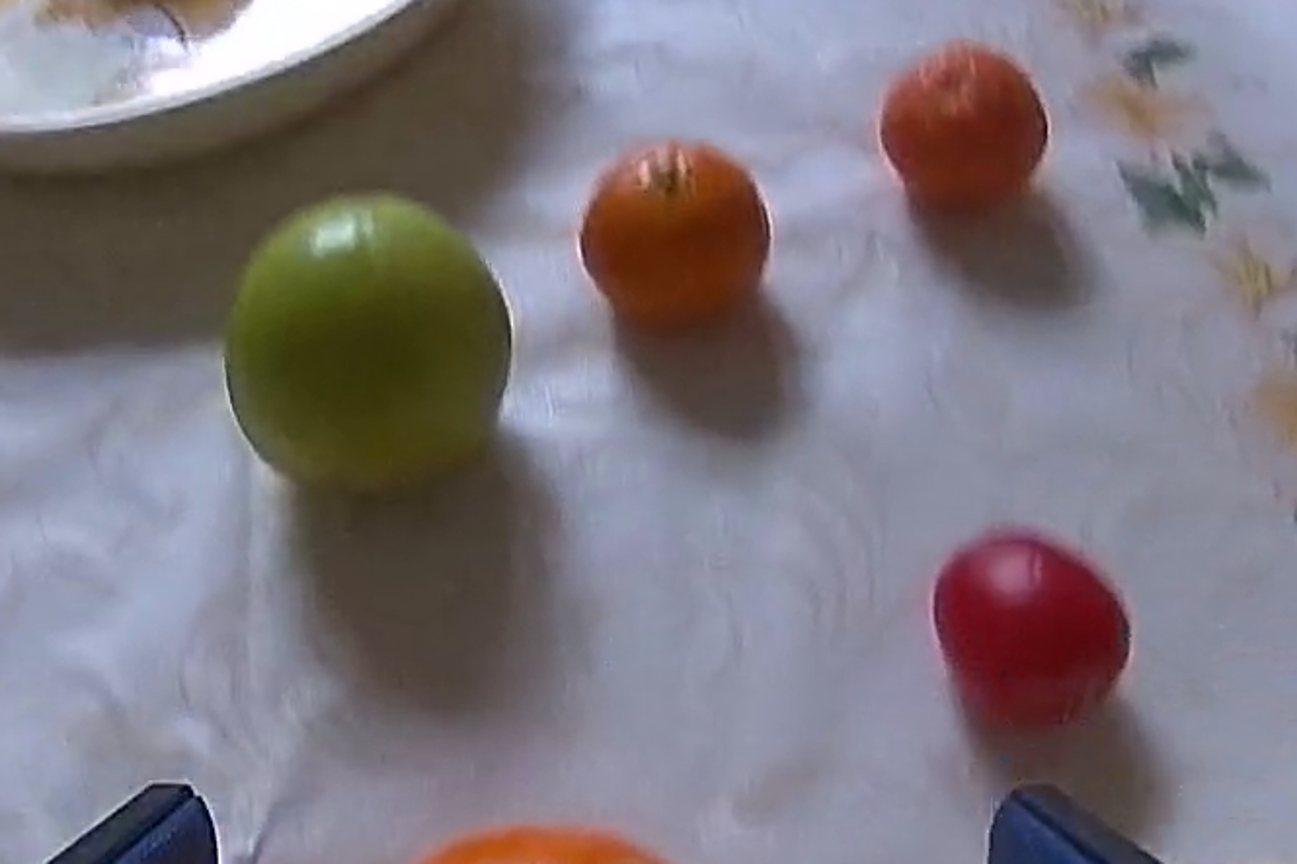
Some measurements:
> If I put my fingers on the left side of the green apple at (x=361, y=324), from the camera's view, are they between the green apple and the tomato at (x=1022, y=615)?
(A) no (B) yes
A
> Suppose the picture is spun 180°: on which side of the tomato at (x=1022, y=615) does the green apple land, left or right?
(A) right (B) left
A
